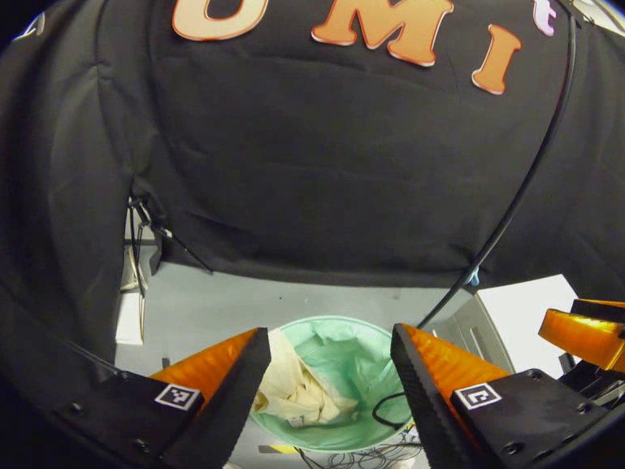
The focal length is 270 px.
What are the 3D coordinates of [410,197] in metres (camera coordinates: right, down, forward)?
(0.358, -0.150, 0.897)

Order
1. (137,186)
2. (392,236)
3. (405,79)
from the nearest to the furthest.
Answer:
(405,79) → (137,186) → (392,236)

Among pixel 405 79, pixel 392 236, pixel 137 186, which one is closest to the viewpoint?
pixel 405 79

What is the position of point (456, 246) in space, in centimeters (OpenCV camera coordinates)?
(65.9, 7.3, 106.6)

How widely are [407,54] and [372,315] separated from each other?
1.163 meters

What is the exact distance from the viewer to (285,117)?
0.683 metres

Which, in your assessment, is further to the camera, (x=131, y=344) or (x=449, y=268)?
(x=449, y=268)

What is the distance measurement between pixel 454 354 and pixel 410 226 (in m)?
0.971

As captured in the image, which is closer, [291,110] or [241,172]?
[291,110]

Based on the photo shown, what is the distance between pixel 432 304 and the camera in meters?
1.212

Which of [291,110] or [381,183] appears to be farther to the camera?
[381,183]

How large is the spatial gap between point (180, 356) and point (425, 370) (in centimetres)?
103.3

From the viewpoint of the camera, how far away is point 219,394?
7.6 centimetres

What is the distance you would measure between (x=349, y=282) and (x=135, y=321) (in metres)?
1.012

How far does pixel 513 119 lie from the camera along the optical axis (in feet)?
1.898

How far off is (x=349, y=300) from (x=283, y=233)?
48.2 cm

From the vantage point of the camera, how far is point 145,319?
2.910 feet

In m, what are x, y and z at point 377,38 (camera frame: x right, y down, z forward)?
(0.162, -0.585, 0.482)

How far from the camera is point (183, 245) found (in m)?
1.049

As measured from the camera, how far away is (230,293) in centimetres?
112.0

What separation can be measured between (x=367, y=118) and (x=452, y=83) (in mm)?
302

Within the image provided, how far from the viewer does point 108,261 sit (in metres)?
0.741

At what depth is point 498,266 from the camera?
1.066m
